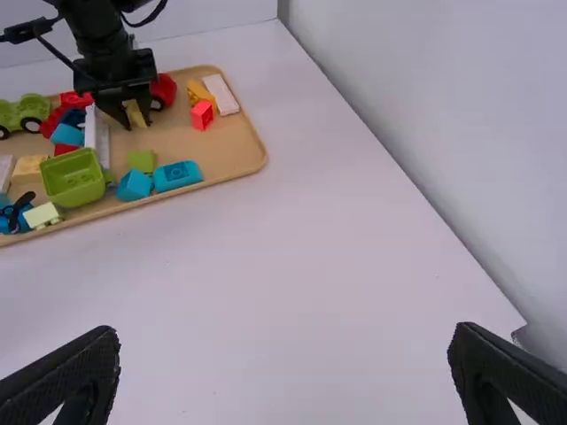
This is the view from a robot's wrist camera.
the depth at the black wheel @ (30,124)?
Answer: It's 504 millimeters away.
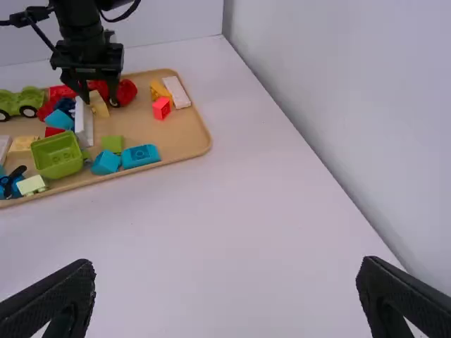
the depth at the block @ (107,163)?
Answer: It's 440 millimeters away.
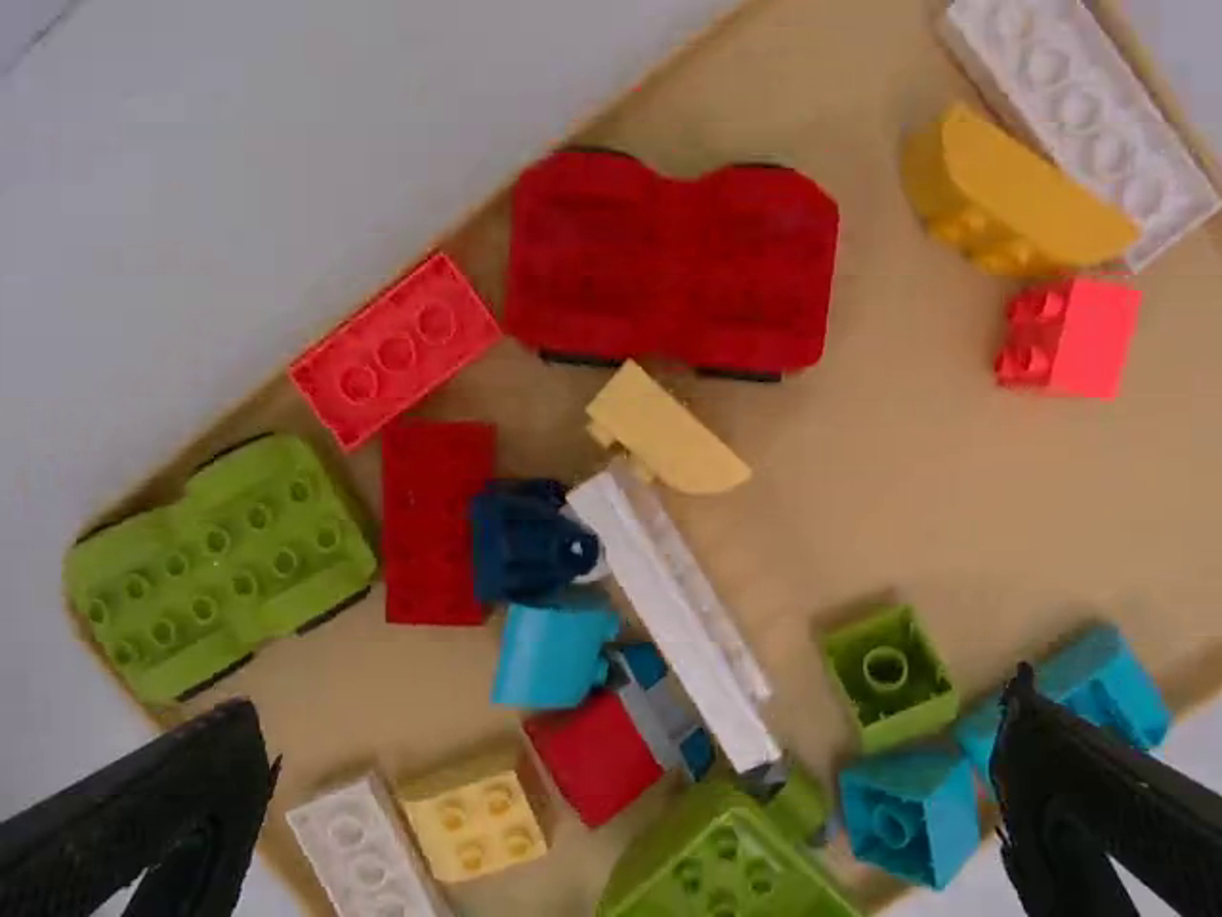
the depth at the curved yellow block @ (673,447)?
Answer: It's 218 millimeters away.
